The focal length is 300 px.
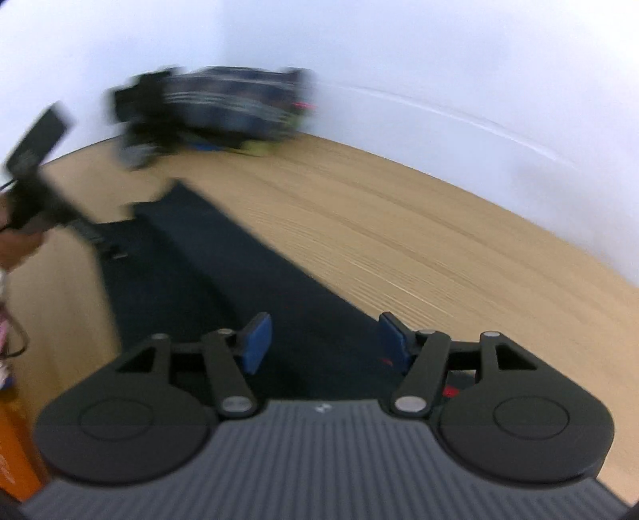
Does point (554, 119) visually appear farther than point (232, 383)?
Yes

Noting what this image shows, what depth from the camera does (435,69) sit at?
50.4cm

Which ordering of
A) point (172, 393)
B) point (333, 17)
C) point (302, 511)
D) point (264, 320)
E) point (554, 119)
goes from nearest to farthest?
point (302, 511) < point (172, 393) < point (264, 320) < point (554, 119) < point (333, 17)

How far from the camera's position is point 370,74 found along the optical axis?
599 mm

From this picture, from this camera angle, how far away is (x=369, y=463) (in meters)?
0.041

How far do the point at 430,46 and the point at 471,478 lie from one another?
694 mm

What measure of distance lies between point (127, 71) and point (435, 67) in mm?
952

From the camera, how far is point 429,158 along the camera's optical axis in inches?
24.09

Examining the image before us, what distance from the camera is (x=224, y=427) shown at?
5.0 centimetres

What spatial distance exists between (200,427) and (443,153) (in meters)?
0.667

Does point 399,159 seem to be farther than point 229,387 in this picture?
Yes

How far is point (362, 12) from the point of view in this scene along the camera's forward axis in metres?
0.520

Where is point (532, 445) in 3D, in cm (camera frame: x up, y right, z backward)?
(-3.3, 3.8, -3.7)

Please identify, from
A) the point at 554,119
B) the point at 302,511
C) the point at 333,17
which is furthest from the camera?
the point at 333,17

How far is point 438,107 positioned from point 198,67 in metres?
0.857

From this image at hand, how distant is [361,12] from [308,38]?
0.575 ft

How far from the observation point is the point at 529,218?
51.7cm

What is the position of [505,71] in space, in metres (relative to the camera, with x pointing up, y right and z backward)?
(0.375, 0.354, -0.414)

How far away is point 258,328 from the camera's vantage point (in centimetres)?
11.5

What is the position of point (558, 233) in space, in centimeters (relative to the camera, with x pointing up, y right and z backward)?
(6.1, 49.1, -48.3)

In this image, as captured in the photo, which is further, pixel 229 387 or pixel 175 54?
pixel 175 54

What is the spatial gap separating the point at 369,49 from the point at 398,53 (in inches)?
3.01

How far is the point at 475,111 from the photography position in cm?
49.8
